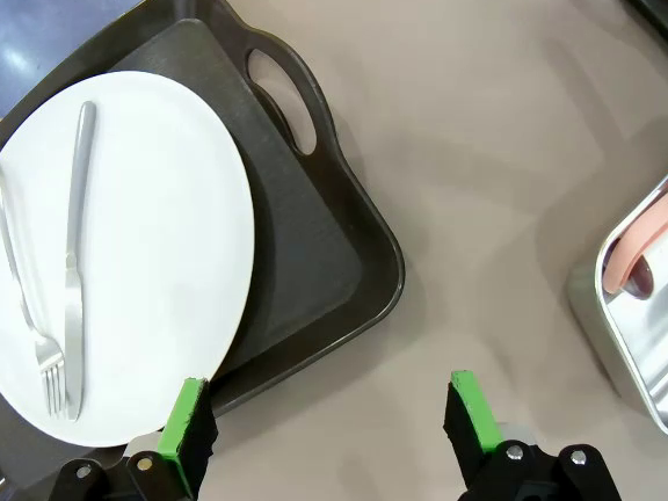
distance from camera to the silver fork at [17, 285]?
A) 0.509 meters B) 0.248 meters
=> B
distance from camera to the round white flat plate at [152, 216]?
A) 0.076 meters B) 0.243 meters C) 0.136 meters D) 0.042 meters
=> B
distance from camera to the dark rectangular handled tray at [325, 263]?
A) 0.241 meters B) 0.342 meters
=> A
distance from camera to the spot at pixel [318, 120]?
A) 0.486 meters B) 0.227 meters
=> B
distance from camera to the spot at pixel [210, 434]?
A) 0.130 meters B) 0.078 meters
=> A
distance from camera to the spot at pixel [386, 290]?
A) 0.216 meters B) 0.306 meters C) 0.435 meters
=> A
